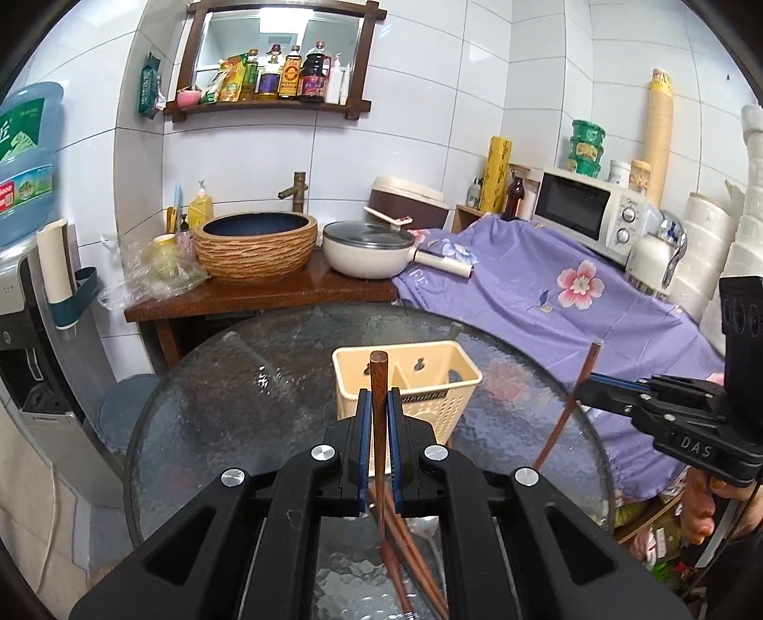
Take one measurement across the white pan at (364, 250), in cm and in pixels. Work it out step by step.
Real size ≈ 44.1 cm
Opposite edges: (322, 243), (472, 269)
Size in pixels = sqrt((472 - 322)^2 + (269 - 243)^2) = 152 px
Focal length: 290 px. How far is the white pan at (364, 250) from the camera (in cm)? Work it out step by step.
Depth = focal length * real size / size in pixels = 290 * 44.1 / 152 = 84.1 cm
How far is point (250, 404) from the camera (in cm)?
40.8
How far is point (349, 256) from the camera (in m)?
0.79
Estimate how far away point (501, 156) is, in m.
1.04
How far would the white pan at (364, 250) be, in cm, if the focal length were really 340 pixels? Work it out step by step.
Depth = focal length * real size / size in pixels = 340 * 44.1 / 152 = 98.6 cm
